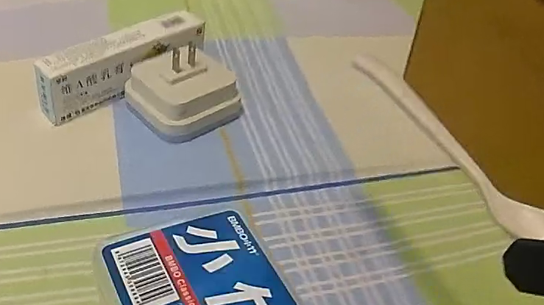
**Question:** Is the plug adapter at pixel [183, 98] wider than 14 cm across? (yes/no)
**Answer:** No.

**Question:** Give the horizontal direction the white ointment carton at pixel [118, 68] has to move in to be centred in the image.
**Answer:** Right.

**Question:** Express, in the camera's frame, the shift needed to bring the white ointment carton at pixel [118, 68] to the location of the plug adapter at pixel [183, 98]: left/right, up/down, forward/back.
**Answer:** Right by 4.6 cm, down by 2.5 cm, back by 1.8 cm.

